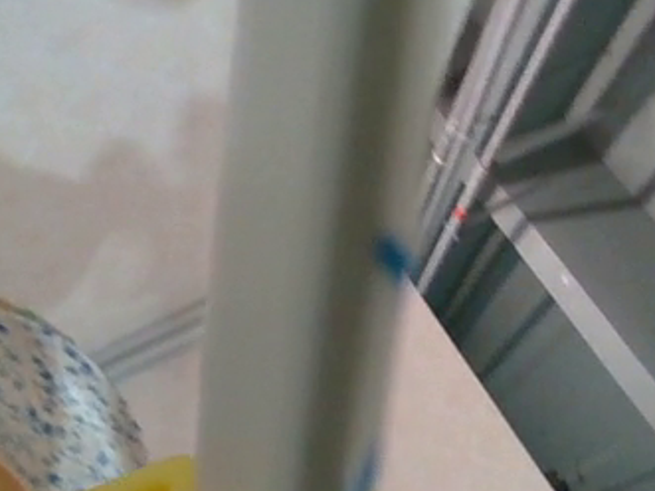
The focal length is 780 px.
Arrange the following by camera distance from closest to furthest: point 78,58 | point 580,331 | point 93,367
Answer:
point 93,367, point 78,58, point 580,331

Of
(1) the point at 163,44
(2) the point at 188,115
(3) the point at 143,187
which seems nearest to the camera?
(1) the point at 163,44

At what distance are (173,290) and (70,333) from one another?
11.6 cm

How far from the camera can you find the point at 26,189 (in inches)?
20.45

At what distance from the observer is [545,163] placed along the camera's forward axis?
11.962ft

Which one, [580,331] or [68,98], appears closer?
[68,98]

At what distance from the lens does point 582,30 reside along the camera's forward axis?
9.362ft

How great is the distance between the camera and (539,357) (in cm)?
414.6

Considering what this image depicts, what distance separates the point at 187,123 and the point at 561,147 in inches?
132.17

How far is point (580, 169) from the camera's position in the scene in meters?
3.65

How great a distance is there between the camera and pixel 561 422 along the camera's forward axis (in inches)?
165.66

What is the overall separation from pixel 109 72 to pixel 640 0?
2.85 meters

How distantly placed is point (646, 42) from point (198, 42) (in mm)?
2970

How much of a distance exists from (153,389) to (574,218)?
9.756ft

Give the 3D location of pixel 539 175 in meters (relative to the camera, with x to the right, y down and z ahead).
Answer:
(0.929, -0.311, 3.617)

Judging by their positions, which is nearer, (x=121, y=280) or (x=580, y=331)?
(x=121, y=280)

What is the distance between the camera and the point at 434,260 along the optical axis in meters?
3.71

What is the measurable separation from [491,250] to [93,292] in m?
3.48

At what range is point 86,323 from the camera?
759 mm

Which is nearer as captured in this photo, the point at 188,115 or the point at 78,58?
the point at 78,58

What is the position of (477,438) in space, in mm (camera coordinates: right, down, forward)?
(162, 212, 875)

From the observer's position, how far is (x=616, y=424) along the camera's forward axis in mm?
3821

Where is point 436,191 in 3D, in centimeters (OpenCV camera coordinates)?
(45.8, -23.3, 344.9)
